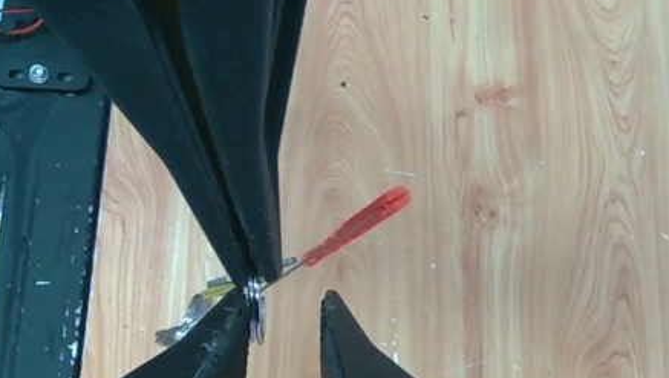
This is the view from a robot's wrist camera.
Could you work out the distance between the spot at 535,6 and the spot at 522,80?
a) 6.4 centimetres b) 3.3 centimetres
a) 6.4 centimetres
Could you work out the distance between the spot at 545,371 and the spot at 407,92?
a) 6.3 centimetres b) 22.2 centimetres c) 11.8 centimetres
b) 22.2 centimetres
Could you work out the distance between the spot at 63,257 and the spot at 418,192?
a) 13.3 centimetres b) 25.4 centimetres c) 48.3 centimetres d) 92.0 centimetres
b) 25.4 centimetres
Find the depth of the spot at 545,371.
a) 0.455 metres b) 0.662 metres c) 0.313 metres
a) 0.455 metres
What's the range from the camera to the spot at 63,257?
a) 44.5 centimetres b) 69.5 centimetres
a) 44.5 centimetres
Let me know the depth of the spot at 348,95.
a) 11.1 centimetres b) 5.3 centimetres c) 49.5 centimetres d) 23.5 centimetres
c) 49.5 centimetres
